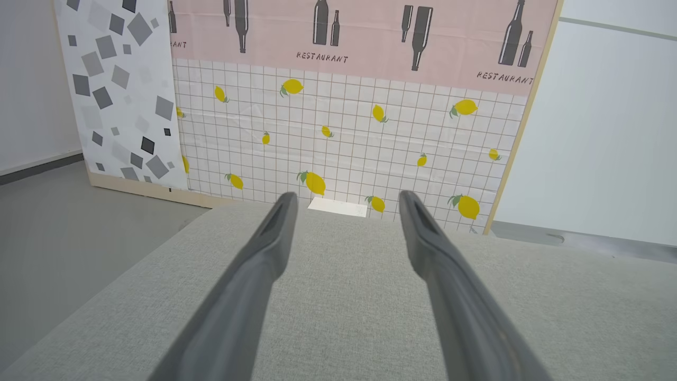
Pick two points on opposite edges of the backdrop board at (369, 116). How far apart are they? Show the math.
Actual size: about 126.6 cm
Endpoints: (179, 116), (524, 116)
Size in pixels = 524 - 179 = 345 px
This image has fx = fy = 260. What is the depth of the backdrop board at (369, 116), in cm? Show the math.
Depth = focal length * actual size / size in pixels = 260 * 126.6 / 345 = 95.4 cm
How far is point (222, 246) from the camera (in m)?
0.397
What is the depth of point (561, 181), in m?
1.032
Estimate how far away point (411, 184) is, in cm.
97.4
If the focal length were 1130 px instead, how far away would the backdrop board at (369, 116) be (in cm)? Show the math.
Depth = focal length * actual size / size in pixels = 1130 * 126.6 / 345 = 414.7 cm
